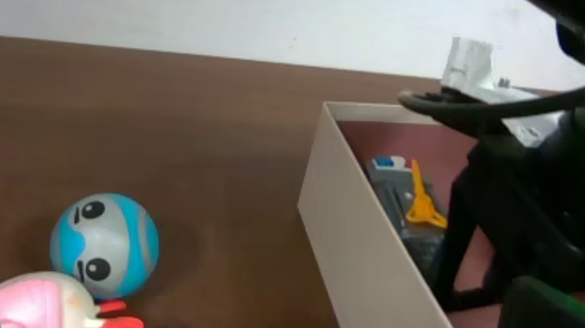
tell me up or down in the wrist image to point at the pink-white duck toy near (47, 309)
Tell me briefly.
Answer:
The answer is down.
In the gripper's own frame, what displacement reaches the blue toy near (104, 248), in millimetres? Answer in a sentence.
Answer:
The gripper should go 78 mm left, 105 mm down and 143 mm forward.
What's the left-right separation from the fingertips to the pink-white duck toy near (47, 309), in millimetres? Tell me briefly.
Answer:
About 92 mm left.
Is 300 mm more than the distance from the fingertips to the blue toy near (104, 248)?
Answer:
Yes
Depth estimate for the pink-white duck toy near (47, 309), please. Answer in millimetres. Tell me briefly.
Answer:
Roughly 234 mm.
